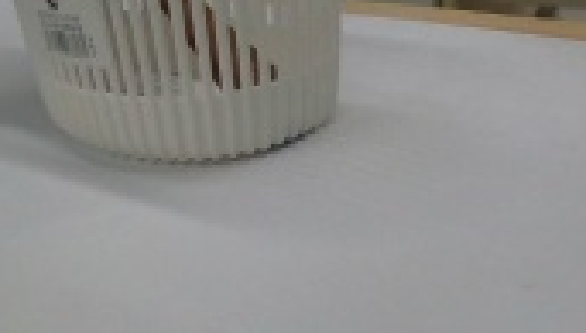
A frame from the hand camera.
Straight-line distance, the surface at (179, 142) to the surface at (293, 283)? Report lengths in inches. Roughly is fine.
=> 4 inches.
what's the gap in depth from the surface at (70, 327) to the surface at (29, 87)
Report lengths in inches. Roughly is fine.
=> 8 inches.
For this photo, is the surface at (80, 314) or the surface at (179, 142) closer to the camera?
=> The surface at (80, 314).
